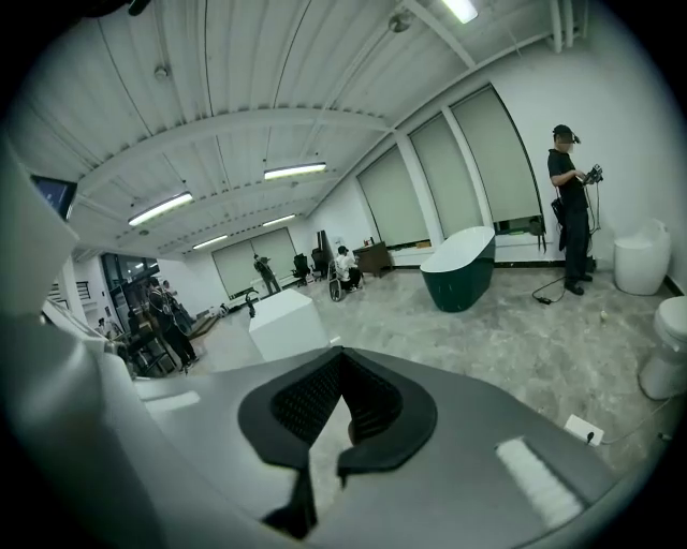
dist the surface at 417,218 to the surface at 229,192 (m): 4.12
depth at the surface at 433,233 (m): 2.87
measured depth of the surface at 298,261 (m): 6.69
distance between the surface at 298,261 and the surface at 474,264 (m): 6.22
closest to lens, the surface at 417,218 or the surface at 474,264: surface at 474,264
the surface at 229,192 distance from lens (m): 2.94
